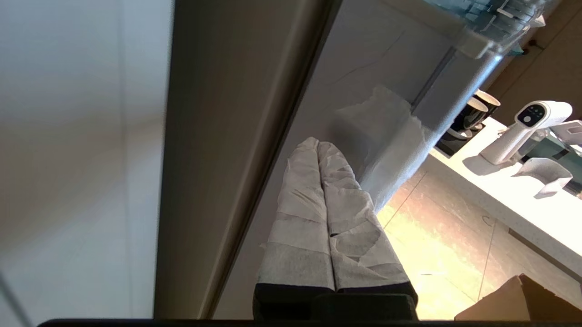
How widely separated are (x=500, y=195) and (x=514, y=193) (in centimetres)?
4.9

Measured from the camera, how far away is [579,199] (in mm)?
732

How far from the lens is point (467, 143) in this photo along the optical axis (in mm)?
801

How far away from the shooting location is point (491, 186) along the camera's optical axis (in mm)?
669

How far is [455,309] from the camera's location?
4.629ft

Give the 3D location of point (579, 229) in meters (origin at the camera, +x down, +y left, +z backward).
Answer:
(0.133, -0.622, -0.628)

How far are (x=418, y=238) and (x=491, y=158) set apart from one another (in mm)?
1060

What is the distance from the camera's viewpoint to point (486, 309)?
1.260 m

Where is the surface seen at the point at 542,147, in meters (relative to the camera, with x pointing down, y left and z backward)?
(-0.056, -0.701, -0.808)

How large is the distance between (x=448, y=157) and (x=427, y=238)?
1.158 metres

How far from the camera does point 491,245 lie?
1825 millimetres

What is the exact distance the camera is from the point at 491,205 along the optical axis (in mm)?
625

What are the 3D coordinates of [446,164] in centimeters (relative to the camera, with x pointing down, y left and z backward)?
(-0.8, -37.6, -70.5)

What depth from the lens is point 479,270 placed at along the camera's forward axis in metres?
1.639

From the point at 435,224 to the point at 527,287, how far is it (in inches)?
28.04

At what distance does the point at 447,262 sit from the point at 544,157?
1020 mm

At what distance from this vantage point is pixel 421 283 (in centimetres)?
147.5

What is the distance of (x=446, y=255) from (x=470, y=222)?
16.88 inches
